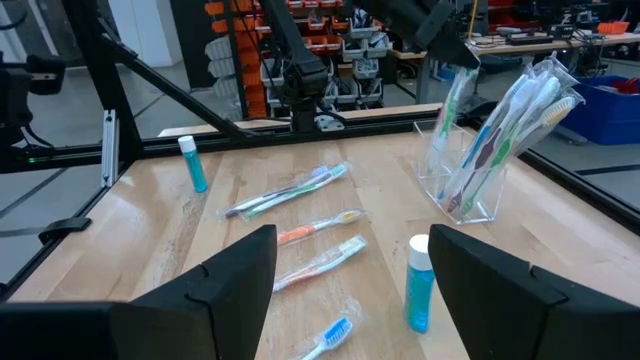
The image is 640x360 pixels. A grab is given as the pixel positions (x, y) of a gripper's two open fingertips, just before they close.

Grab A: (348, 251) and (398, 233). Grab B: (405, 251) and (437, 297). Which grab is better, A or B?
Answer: B

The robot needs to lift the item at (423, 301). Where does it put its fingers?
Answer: [[399, 281], [438, 267]]

